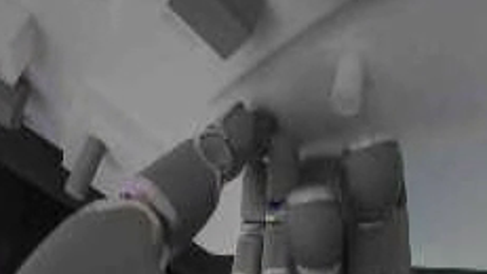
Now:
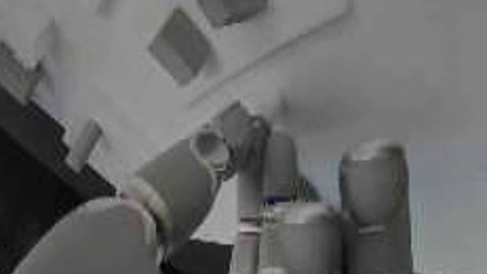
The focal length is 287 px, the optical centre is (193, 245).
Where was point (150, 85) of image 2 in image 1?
[166, 75]
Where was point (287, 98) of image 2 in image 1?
[370, 63]
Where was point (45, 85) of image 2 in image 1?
[34, 102]
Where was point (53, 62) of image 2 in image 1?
[39, 70]
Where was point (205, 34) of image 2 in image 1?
out of view
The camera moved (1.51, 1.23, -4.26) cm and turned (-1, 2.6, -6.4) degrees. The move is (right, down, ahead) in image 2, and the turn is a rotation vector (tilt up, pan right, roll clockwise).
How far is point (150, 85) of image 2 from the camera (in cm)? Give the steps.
Same point in image 1: (166, 75)
Lens distortion: too large to triangulate
Estimated depth ~ 16.4 cm
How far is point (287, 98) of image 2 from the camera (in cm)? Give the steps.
Same point in image 1: (370, 63)
Lens distortion: too large to triangulate
Estimated depth ~ 12.1 cm
